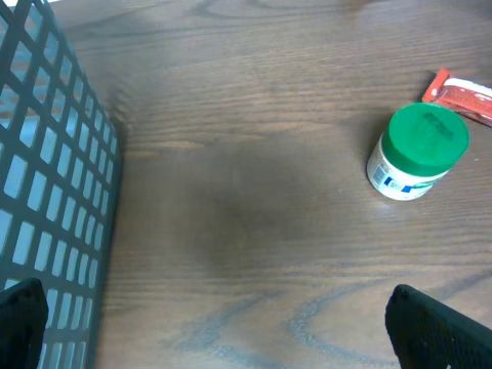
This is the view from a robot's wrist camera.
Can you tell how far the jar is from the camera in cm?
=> 28.7 centimeters
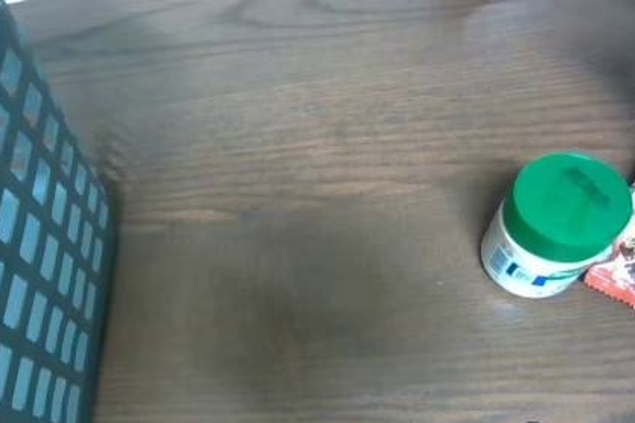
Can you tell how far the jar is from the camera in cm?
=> 28.6 centimeters
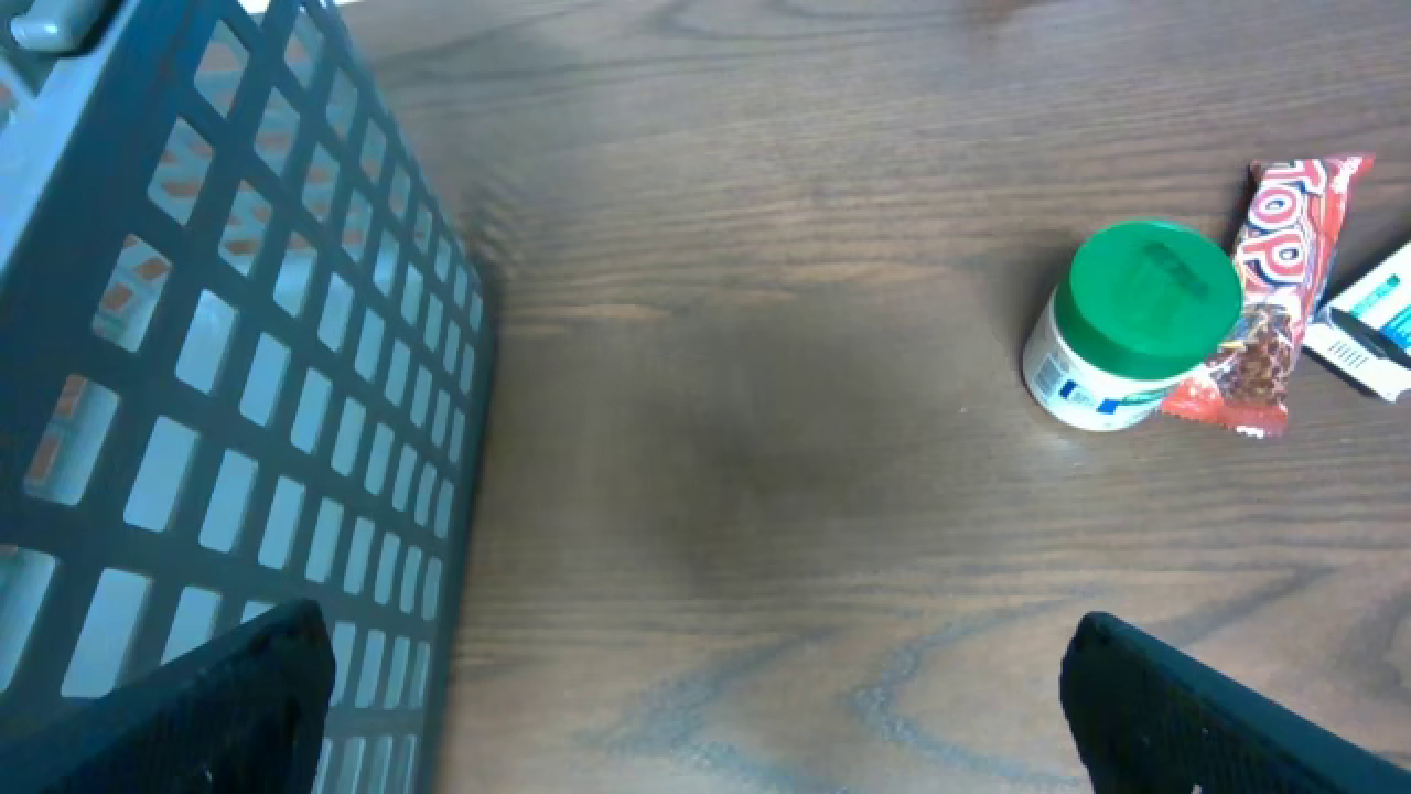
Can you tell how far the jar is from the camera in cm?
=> 28.6 centimeters
